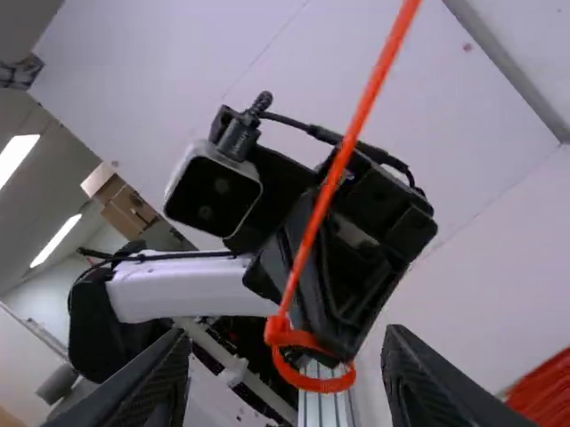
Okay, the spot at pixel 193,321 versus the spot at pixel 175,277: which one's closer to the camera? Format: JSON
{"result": "spot at pixel 175,277"}
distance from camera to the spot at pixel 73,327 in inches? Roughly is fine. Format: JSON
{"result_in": 13}
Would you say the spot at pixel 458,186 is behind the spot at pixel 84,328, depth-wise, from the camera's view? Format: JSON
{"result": true}
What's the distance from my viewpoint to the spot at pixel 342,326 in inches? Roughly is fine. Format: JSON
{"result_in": 5}
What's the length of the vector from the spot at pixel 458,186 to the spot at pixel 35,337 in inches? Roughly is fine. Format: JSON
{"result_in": 174}
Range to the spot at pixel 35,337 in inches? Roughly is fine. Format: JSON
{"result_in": 145}
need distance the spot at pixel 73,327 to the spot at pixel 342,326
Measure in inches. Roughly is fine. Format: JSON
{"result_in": 12}
